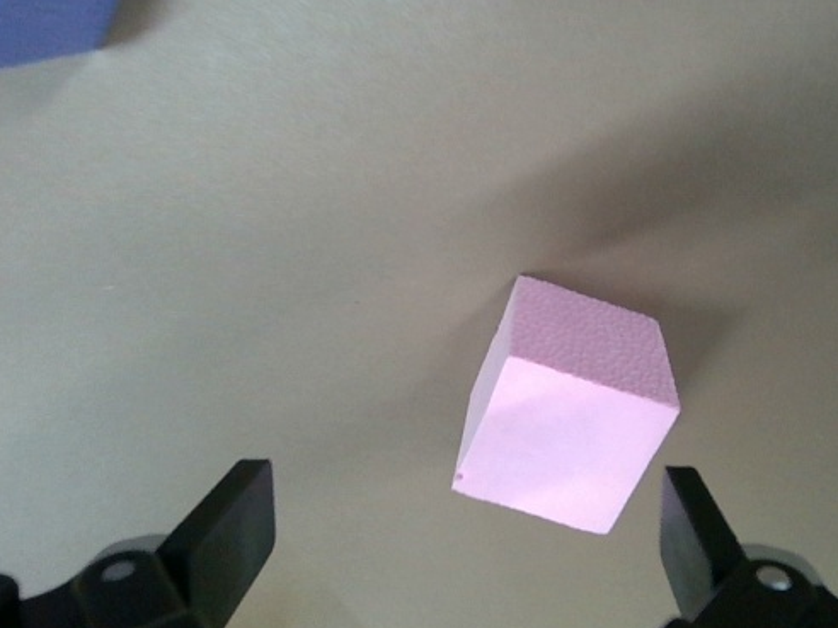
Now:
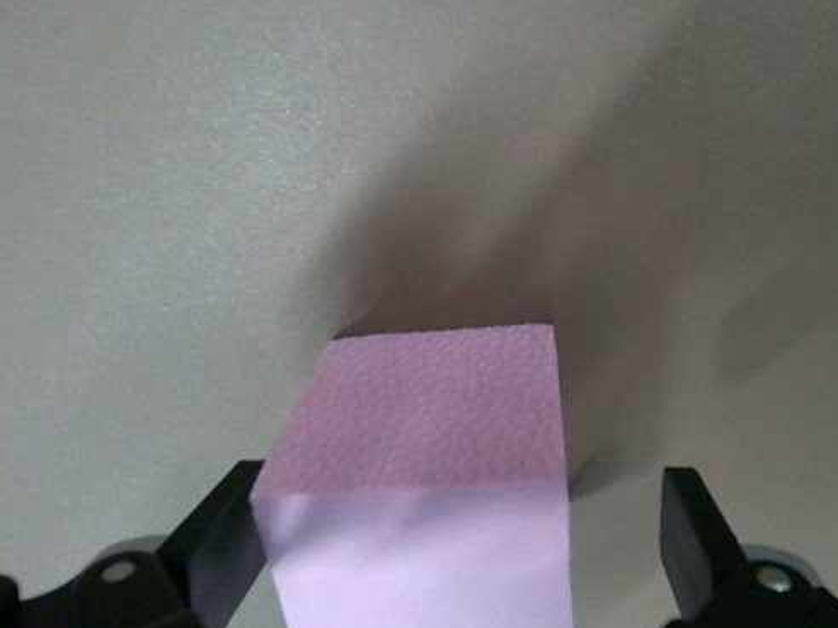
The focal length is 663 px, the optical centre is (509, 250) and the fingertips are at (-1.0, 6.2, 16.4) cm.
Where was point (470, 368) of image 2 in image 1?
[615, 329]
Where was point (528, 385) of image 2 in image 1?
[650, 352]
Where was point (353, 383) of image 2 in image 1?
[547, 311]
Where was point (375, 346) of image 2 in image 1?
[552, 291]
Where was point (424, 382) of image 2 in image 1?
[588, 326]
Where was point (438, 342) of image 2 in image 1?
[591, 304]
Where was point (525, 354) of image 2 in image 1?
[646, 333]
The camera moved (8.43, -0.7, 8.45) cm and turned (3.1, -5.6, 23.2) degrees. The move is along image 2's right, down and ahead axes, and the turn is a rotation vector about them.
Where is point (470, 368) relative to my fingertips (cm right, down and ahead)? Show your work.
Same point in image 1: (615, 329)
Lens distortion: small
With the camera's turn undone = (615, 329) rotated by (-3.1, 5.6, -23.2) degrees = (713, 304)
Shift in x = 713 - 470 = 243 px
Pixels from centre = 713 - 509 = 204 px
Depth = (focal length × move right - pixels from centre × move ahead) / shift = (663 × 8.43 - 204 × 8.45) / 243 = (5589.09 - 1723.8) / 243 = 3865.29 / 243 = 15.9 cm
Right of the camera = (x - centre x) × depth / focal length = (470 - 509) × 15.9 / 663 = -0.9 cm
Down from the camera = (y - centre y) × depth / focal length = (368 - 250) × 15.9 / 663 = 2.8 cm
From the fingertips = (right, down, depth) - fingertips = (-0.9, 2.8, 15.9) - (-1.0, 6.2, 16.4) = (0.1, -3.4, -0.5) cm
Would closing now pinch that exact spot? no
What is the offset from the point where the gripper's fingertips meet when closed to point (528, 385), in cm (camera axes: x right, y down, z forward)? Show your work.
Same point in image 1: (650, 352)
Lens distortion: small
With the camera's turn undone = (650, 352) rotated by (-3.1, 5.6, -23.2) degrees = (757, 312)
Shift in x = 757 - 528 = 229 px
Pixels from centre = 757 - 509 = 248 px
Depth = (focal length × move right - pixels from centre × move ahead) / shift = (663 × 8.43 - 248 × 8.45) / 229 = (5589.09 - 2095.6) / 229 = 3493.49 / 229 = 15.3 cm
Right of the camera = (x - centre x) × depth / focal length = (528 - 509) × 15.3 / 663 = 0.4 cm
Down from the camera = (y - centre y) × depth / focal length = (385 - 250) × 15.3 / 663 = 3.1 cm
From the fingertips = (right, down, depth) - fingertips = (0.4, 3.1, 15.3) - (-1.0, 6.2, 16.4) = (1.4, -3.1, -1.1) cm
Would closing now pinch that exact spot? no
